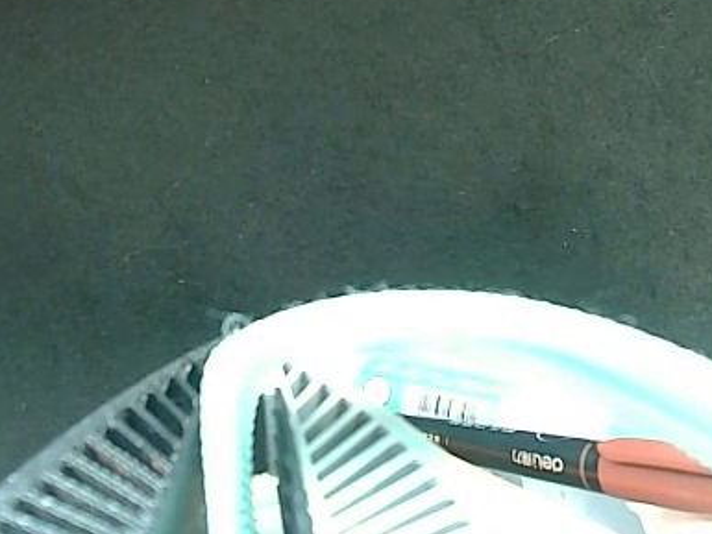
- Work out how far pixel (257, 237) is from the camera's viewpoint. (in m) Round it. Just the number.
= 0.24
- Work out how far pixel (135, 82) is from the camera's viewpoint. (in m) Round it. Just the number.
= 0.24
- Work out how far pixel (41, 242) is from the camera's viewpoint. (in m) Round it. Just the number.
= 0.24
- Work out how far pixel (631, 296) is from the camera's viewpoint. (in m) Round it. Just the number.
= 0.24
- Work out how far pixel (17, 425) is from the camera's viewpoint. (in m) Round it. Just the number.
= 0.24
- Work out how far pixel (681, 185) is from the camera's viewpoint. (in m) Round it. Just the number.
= 0.24
